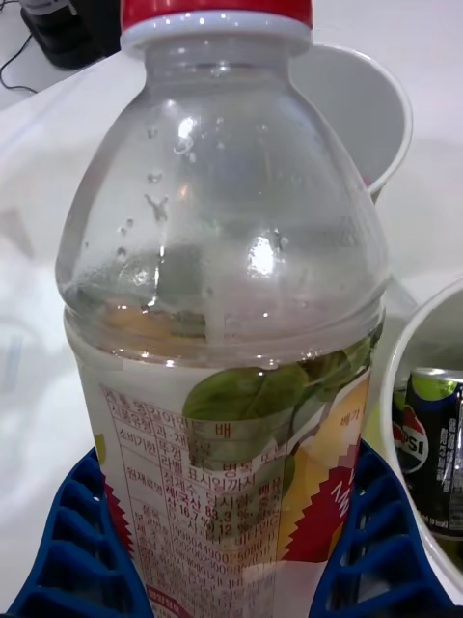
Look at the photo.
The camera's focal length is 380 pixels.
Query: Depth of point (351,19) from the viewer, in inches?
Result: Around 26.9 inches.
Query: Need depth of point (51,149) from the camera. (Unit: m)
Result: Around 0.663 meters.
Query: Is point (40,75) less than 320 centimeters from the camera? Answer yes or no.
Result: Yes.
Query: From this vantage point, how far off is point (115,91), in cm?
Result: Around 70.9 centimeters.
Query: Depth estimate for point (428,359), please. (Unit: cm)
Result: Around 28.3 centimeters.
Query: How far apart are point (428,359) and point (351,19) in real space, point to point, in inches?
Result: Around 27.6 inches.
